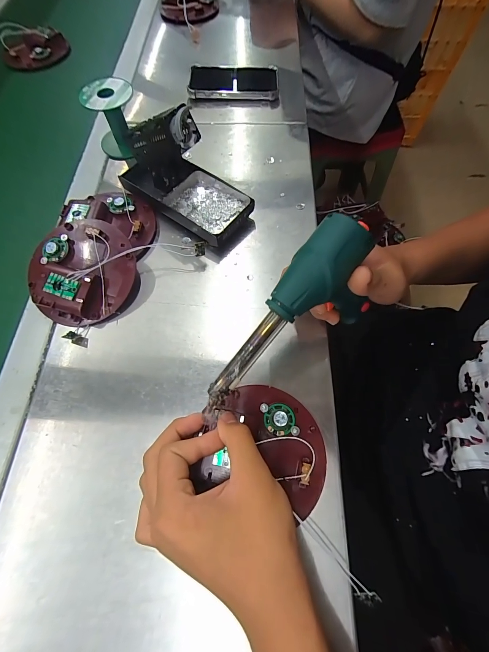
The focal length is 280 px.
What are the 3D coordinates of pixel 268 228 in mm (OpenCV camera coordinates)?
(31, -124, 352)

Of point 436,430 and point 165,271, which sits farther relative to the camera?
point 165,271

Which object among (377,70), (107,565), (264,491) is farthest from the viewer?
(377,70)

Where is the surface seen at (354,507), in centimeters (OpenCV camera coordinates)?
(14.6, 24.1, 36.6)

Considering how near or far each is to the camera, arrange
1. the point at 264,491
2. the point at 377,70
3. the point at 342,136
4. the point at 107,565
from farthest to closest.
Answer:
the point at 342,136 > the point at 377,70 > the point at 107,565 > the point at 264,491

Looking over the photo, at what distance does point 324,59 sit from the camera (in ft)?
2.137

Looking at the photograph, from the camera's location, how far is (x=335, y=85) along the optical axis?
0.678 meters

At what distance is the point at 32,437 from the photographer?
0.259 m

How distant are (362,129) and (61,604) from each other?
42.01 inches

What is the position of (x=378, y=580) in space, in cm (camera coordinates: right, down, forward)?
(14.5, 27.6, 29.9)

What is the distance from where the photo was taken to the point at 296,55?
0.748m

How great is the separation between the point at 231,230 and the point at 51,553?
0.347 meters

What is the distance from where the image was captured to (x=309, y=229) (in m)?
0.352

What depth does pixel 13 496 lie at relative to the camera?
24.0 centimetres

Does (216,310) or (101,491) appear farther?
(216,310)

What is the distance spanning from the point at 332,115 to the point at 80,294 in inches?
31.70

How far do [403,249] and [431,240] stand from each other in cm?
4.7

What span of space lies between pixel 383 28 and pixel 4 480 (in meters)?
0.911

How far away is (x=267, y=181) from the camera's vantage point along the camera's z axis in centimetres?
38.7

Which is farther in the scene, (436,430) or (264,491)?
(436,430)

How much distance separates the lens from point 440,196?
173.0 cm

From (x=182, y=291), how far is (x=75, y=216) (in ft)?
0.537

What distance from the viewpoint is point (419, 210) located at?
5.822 ft
